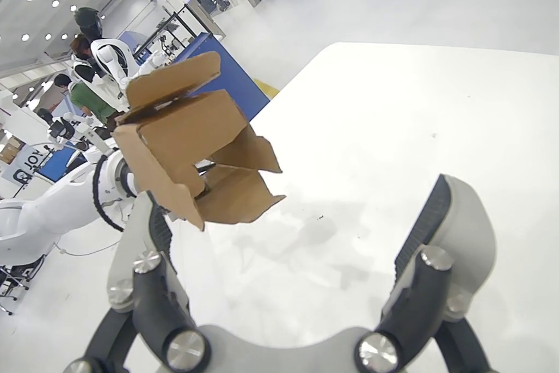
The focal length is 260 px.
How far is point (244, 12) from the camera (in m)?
5.568
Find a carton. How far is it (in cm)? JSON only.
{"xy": [173, 128], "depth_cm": 18.3}
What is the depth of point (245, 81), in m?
1.634
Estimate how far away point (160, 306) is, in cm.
7.2
